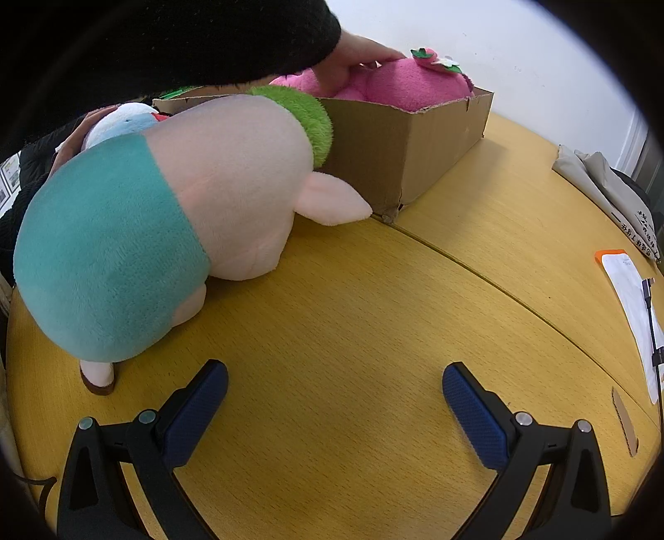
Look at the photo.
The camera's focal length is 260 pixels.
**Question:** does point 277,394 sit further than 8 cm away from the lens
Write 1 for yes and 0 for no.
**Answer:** 1

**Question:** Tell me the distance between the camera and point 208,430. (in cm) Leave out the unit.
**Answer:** 9.7

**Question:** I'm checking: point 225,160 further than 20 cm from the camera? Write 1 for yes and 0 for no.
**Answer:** 0

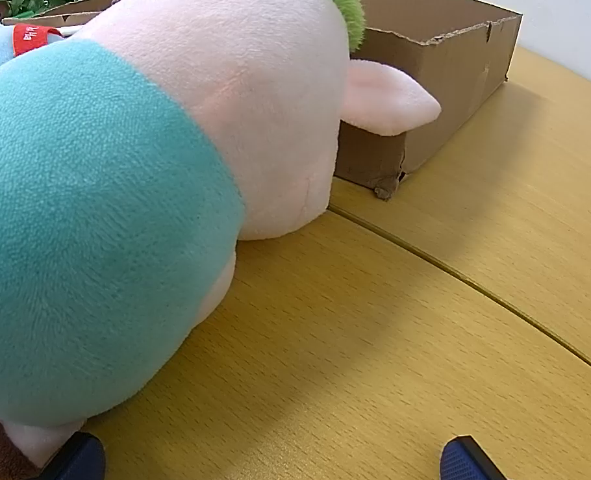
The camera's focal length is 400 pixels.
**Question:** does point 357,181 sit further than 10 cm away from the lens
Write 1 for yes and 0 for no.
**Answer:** 1

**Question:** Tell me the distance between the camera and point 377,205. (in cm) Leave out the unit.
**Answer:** 19.4

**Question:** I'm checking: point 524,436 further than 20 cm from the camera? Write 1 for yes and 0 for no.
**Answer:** 0

